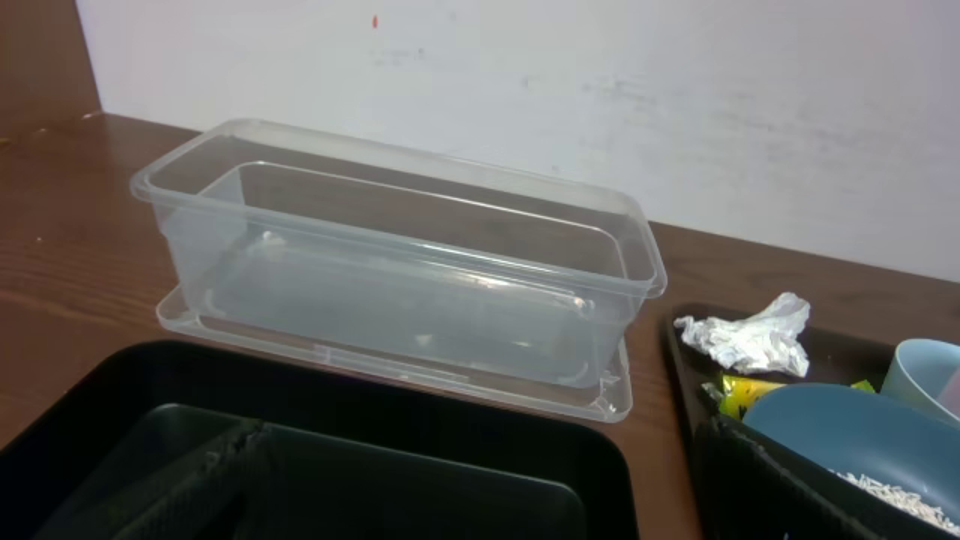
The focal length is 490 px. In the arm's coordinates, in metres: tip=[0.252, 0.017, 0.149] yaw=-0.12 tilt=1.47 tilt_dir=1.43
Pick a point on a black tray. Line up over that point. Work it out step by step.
Black tray: pixel (405, 464)
Going straight down, the gripper lands: below the image
Error right in the image ~ -0.013 m
Error up in the image ~ 0.109 m
Image right, in the arm's axes = (cos(yaw), sin(yaw)) = (cos(-0.12), sin(-0.12)) = (0.993, -0.120)
Image up, in the arm's axes = (-sin(yaw), cos(yaw)) = (0.120, 0.993)
Move = error right * image right + error up * image up = -0.013 * (0.993, -0.120) + 0.109 * (0.120, 0.993) = (0.000, 0.110) m
Target = tip + move = (0.252, 0.017) + (0.000, 0.110) = (0.252, 0.127) m
Length of the move = sqrt(0.000**2 + 0.110**2) = 0.110 m
Lined up before the move (within 0.02 m)? 0.110 >= 0.02, so no
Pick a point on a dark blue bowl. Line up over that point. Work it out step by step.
Dark blue bowl: pixel (845, 426)
Going straight down, the gripper lands: below the image
Error right in the image ~ 0.260 m
Error up in the image ~ 0.146 m
Image right, in the arm's axes = (cos(yaw), sin(yaw)) = (cos(-0.12), sin(-0.12)) = (0.993, -0.120)
Image up, in the arm's axes = (-sin(yaw), cos(yaw)) = (0.120, 0.993)
Move = error right * image right + error up * image up = 0.260 * (0.993, -0.120) + 0.146 * (0.120, 0.993) = (0.276, 0.114) m
Target = tip + move = (0.252, 0.017) + (0.276, 0.114) = (0.528, 0.131) m
Length of the move = sqrt(0.276**2 + 0.114**2) = 0.299 m
Lined up before the move (within 0.02 m)? 0.299 >= 0.02, so no
